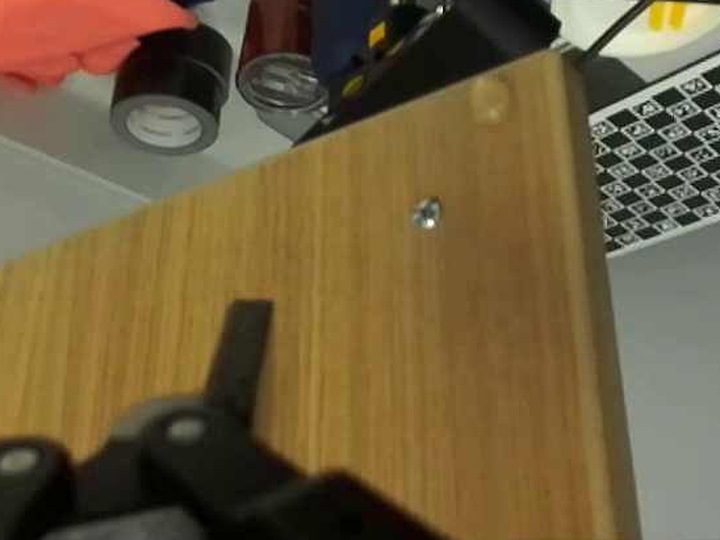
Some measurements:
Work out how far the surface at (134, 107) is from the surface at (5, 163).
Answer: 16.3 cm.
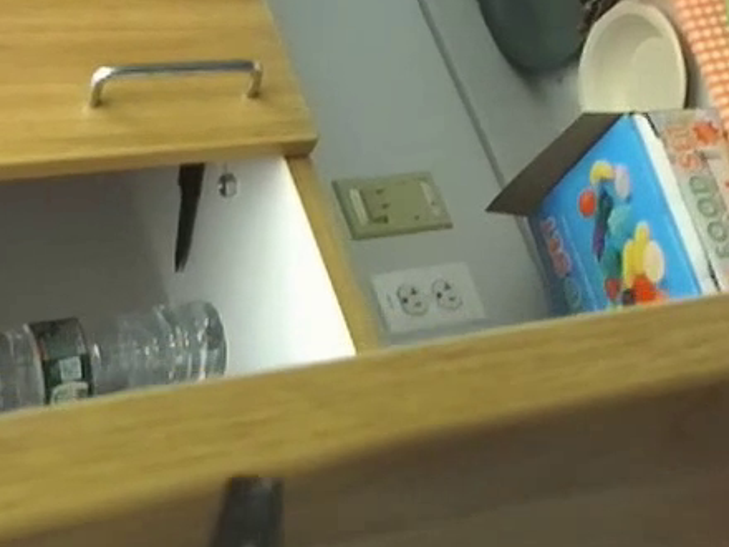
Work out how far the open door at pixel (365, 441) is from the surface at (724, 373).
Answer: 7.2 cm.
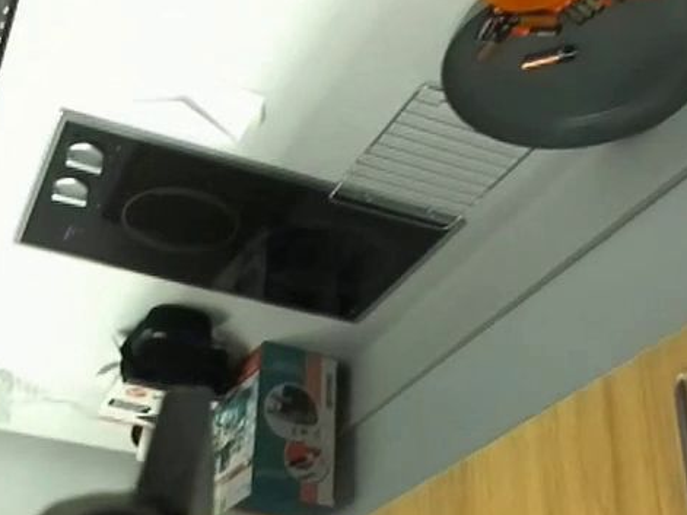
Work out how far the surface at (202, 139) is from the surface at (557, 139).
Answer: 40.1 cm.
